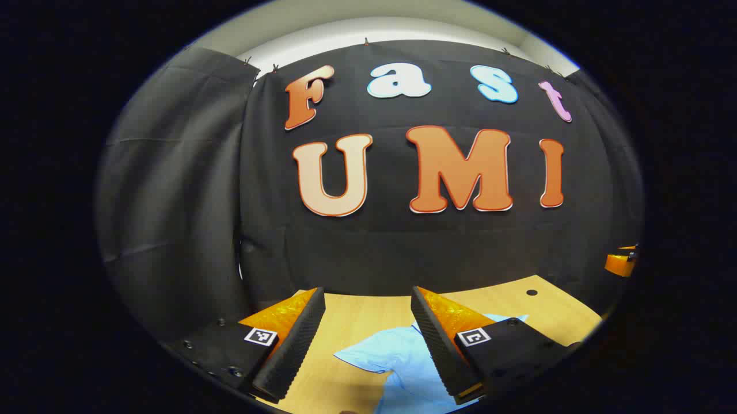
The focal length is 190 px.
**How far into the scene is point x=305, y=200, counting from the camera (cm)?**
Maybe 66.7 cm.

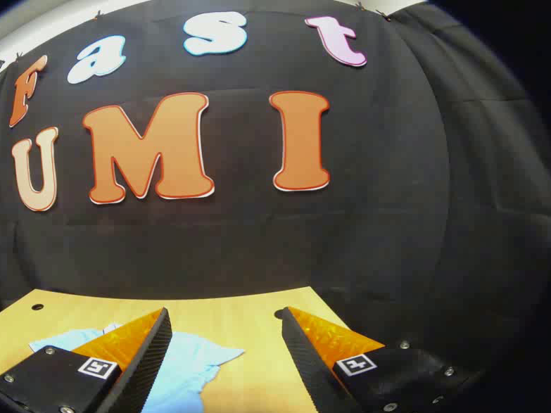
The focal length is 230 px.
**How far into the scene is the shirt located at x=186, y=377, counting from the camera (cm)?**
Maybe 28.3 cm.

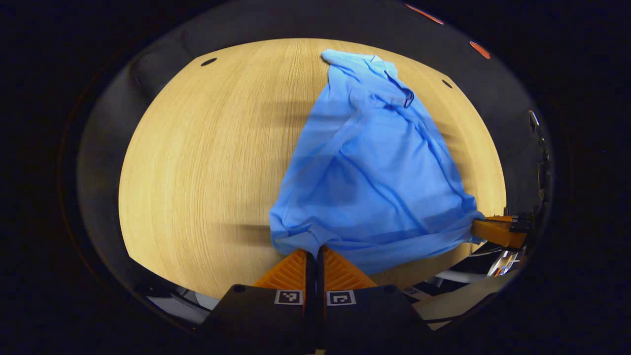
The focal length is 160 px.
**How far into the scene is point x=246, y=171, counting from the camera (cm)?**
Maybe 19.1 cm.

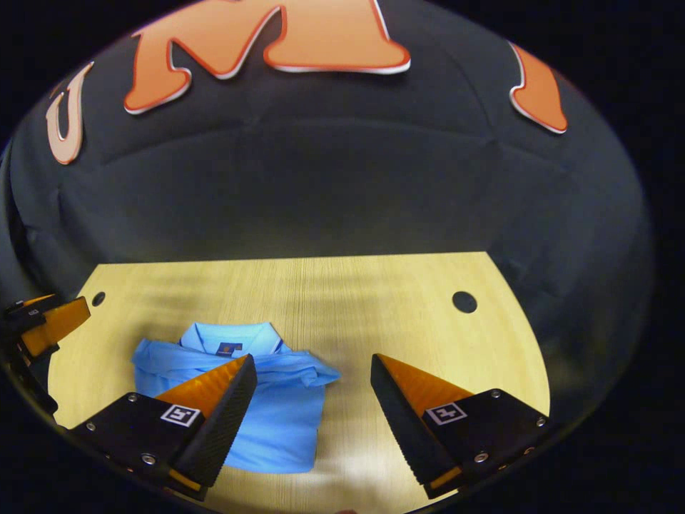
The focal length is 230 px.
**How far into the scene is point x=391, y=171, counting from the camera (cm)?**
Maybe 30.2 cm.

